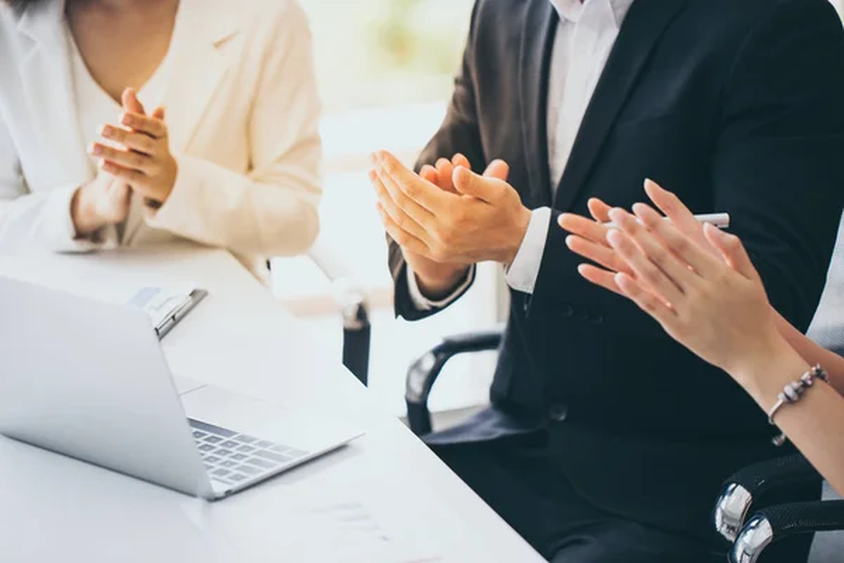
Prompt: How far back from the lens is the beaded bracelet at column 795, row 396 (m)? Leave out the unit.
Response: 1.54

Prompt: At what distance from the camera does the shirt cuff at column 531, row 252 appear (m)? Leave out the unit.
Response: 1.80

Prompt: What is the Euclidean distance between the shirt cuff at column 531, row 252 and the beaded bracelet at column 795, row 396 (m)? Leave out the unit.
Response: 0.37

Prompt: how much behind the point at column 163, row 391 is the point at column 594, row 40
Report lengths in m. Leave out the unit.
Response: 0.53

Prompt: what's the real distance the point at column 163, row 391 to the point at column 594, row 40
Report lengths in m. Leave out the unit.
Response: 0.78

